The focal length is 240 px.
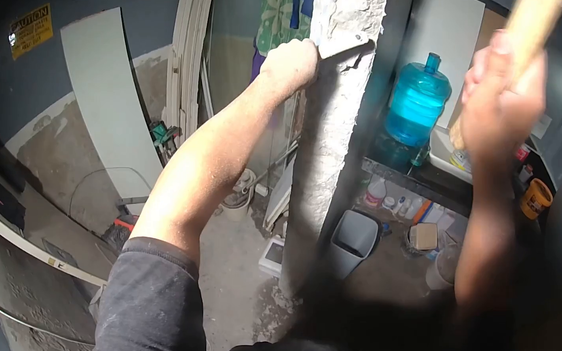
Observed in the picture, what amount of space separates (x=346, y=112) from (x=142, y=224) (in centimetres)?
48.7

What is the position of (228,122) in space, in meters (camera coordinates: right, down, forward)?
(-0.064, -0.064, 0.285)

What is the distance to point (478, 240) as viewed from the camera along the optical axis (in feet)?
0.628

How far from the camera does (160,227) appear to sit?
22.0cm

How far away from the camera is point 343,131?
584 millimetres

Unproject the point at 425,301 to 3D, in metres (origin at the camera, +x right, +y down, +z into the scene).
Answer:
(1.042, 0.952, 1.389)

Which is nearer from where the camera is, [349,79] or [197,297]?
[197,297]

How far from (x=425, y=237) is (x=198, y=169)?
1732mm

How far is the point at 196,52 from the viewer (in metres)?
1.609

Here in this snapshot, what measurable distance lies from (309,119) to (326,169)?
0.508 feet

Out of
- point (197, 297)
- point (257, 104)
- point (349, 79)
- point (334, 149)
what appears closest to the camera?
point (197, 297)

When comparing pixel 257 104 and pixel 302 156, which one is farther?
pixel 302 156

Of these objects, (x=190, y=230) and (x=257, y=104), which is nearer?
(x=190, y=230)

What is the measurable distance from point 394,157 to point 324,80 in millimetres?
811

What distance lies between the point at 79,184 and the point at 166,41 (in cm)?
124.6

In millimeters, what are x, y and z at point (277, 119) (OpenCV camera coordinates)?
(-27, -430, 1848)

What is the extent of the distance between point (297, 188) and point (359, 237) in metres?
0.962

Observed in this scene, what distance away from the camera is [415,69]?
3.102 feet

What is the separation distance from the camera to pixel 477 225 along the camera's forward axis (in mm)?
189

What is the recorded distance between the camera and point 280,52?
13.88 inches

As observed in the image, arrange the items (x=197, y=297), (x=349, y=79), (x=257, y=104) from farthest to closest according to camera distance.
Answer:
(x=349, y=79) → (x=257, y=104) → (x=197, y=297)

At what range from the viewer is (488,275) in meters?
0.211

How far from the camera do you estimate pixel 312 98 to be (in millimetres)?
574
